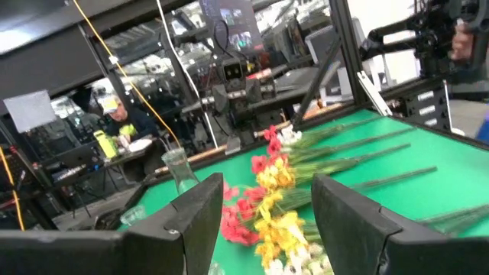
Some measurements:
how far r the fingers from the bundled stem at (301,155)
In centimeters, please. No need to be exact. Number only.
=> 45
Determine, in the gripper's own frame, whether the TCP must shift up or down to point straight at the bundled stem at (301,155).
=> down
